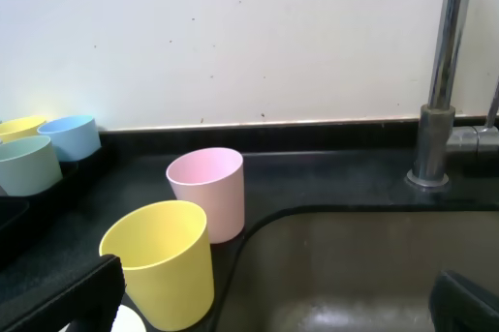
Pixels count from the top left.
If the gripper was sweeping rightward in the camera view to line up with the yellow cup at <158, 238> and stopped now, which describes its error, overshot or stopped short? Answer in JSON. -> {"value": "overshot"}
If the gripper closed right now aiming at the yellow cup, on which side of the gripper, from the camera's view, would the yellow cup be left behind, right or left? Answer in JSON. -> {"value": "left"}
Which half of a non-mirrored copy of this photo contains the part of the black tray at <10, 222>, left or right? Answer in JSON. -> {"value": "left"}
